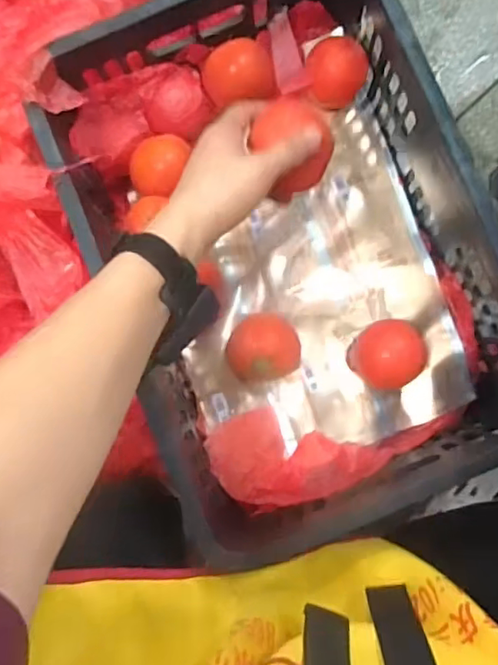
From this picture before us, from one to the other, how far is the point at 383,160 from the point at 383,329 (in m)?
0.189

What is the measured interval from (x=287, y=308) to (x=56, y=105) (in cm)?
29.4

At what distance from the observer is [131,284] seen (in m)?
0.349

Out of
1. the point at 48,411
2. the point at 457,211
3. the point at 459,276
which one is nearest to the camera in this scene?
the point at 48,411

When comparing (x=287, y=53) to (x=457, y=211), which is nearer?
(x=457, y=211)

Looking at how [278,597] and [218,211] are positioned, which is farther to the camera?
[278,597]

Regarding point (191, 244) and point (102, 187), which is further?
point (102, 187)

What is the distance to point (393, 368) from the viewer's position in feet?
1.819

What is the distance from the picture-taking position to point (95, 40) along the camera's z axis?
510mm

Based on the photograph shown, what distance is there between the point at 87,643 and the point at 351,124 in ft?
1.778

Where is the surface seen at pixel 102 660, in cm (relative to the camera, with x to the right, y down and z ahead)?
(-9.6, 21.6, 37.3)

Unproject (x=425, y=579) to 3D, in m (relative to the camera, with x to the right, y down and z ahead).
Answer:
(0.139, 0.194, 0.435)

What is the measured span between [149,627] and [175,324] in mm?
225

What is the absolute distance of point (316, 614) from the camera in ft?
1.297

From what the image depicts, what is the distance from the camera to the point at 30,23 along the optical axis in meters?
0.532

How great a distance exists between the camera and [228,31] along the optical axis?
564 mm

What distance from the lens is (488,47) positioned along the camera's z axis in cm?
73.8

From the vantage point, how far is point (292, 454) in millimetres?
590

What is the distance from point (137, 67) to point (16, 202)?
0.611ft

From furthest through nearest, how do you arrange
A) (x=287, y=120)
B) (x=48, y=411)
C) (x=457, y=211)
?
(x=457, y=211), (x=287, y=120), (x=48, y=411)

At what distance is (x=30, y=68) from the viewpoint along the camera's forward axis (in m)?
0.497

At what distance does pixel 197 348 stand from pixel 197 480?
16.0 cm

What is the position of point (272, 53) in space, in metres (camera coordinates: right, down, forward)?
(0.025, -0.288, 0.575)
